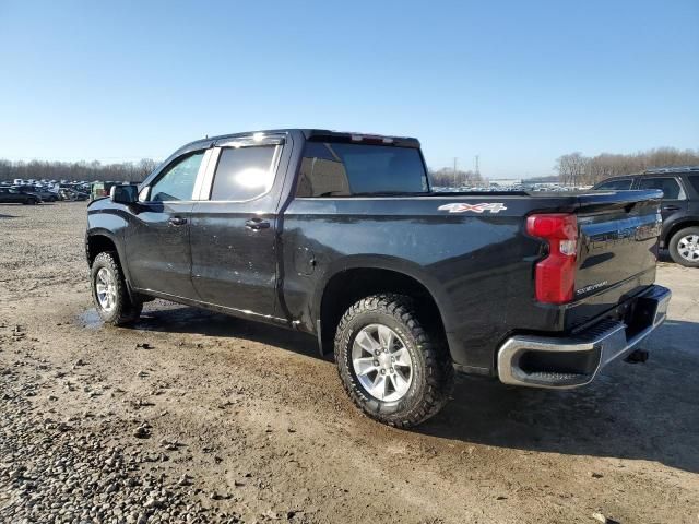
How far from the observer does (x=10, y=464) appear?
2.92 m

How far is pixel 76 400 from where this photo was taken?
3.84 meters

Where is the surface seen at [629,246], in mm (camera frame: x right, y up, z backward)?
(1767, 100, -3326)

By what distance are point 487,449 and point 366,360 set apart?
0.94 meters

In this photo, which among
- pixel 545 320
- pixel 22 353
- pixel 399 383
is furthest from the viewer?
pixel 22 353

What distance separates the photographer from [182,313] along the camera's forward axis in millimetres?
6586

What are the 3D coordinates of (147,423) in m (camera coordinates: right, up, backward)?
(-1.33, -1.06, -3.48)

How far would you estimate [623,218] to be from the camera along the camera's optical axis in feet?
10.5

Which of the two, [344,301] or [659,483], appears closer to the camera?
[659,483]

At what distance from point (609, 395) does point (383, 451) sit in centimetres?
192

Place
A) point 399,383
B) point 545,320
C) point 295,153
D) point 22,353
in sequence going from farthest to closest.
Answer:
point 22,353
point 295,153
point 399,383
point 545,320

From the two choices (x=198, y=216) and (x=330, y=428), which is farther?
(x=198, y=216)

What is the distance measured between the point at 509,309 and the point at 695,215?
8.93m

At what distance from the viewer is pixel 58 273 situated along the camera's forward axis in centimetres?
931

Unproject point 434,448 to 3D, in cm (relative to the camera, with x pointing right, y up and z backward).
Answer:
(52, -114, -322)

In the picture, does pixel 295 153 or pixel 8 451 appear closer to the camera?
pixel 8 451

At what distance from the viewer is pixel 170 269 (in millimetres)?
4996

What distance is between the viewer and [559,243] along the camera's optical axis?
8.89 ft

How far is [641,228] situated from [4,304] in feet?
24.1

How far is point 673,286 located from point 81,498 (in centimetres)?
829

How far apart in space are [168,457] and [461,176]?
2387 centimetres

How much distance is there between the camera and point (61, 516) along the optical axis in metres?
2.46

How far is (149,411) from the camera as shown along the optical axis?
3.67 m
